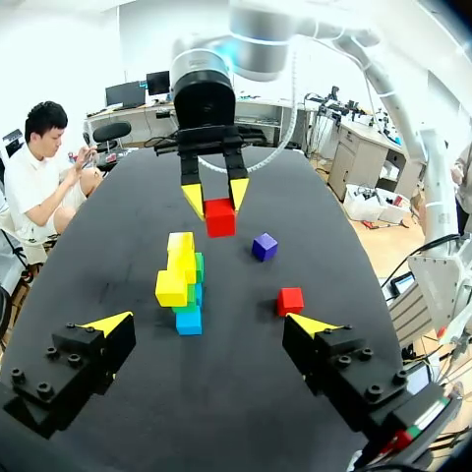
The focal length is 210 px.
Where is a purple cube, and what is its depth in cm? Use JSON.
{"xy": [265, 247], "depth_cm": 32.8}
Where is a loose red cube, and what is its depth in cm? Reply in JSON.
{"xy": [289, 300], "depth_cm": 26.0}
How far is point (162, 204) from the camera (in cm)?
47.2
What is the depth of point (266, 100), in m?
2.042
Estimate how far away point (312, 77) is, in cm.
192.4
